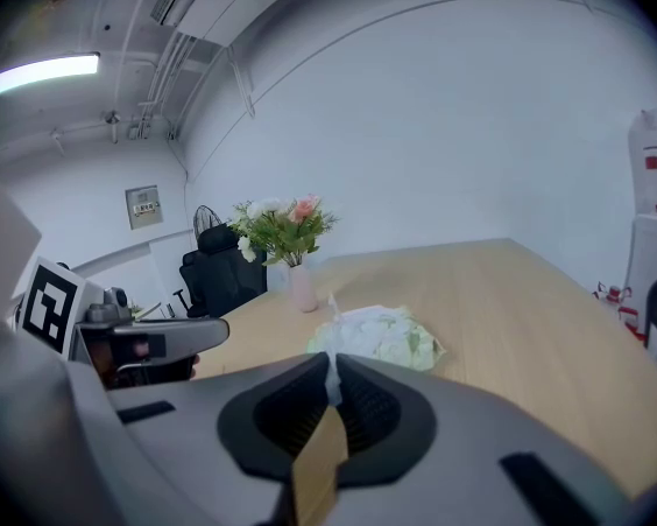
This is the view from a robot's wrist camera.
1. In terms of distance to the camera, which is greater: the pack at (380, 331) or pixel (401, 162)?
Pixel (401, 162).
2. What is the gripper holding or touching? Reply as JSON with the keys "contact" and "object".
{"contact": true, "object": "part of a white and pale green soft pack"}
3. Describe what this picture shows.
A wide-angle view over a grey and black gripper shows a wooden table with a soft white and green plastic pack and a pink vase of flowers, with a black office chair and white walls behind.
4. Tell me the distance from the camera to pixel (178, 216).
Roughly 216 centimetres.
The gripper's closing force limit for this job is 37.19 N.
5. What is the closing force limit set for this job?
37.19 N
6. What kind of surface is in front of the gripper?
It is a light wood-coloured table top beside a plain white wall.
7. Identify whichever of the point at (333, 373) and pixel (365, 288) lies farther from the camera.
Pixel (365, 288).
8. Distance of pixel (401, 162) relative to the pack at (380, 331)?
Roughly 86 centimetres.
